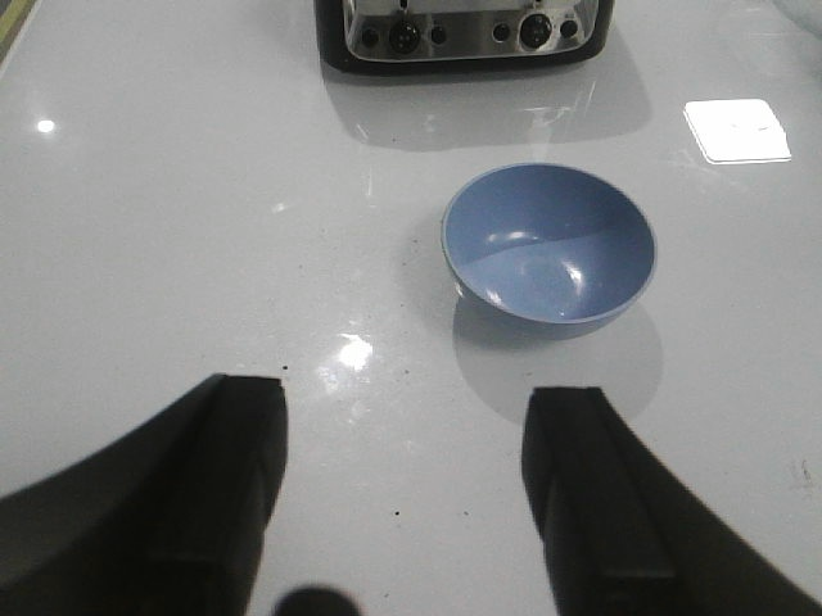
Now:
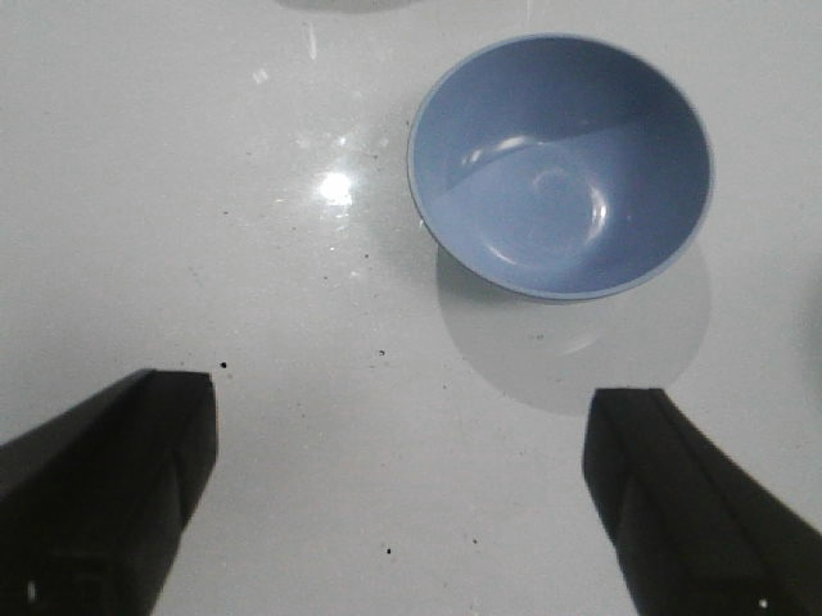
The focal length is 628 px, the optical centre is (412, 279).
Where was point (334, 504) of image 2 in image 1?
[359, 478]
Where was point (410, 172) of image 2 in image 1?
[442, 236]
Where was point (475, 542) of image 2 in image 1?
[470, 517]
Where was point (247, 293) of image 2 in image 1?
[308, 323]
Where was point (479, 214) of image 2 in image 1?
[489, 284]
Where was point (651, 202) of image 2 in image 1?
[615, 278]
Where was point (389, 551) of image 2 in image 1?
[400, 519]
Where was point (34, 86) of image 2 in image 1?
[170, 176]
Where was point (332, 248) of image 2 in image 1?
[376, 298]
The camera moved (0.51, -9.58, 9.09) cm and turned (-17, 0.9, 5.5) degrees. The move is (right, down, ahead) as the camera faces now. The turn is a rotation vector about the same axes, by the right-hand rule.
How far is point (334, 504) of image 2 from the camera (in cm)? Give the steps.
Match in image 1: (359, 478)
Lens distortion: small
With the camera's turn undone = (359, 478) rotated by (17, -0.9, -5.5) degrees = (361, 290)
Parallax in y = 290 - 504 = -214 px
Pixels from centre = 290 - 279 = 11 px
Depth = (focal length * move down - pixels from centre * move ahead) / parallax = (628 * (-9.58) - 11 * 9.09) / (-214) = (-6016.24 - 99.99) / (-214) = -6116.23 / (-214) = 28.6 cm
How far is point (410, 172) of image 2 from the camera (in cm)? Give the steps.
Match in image 1: (442, 236)
Lens distortion: small
With the camera's turn undone = (442, 236) rotated by (17, -0.9, -5.5) degrees = (420, 37)
Parallax in y = 37 - 172 = -135 px
Pixels from centre = 37 - 279 = -242 px
Depth = (focal length * move down - pixels from centre * move ahead) / parallax = (628 * (-9.58) - (-242) * 9.09) / (-135) = (-6016.24 - (-2199.78)) / (-135) = -3816.46 / (-135) = 28.3 cm
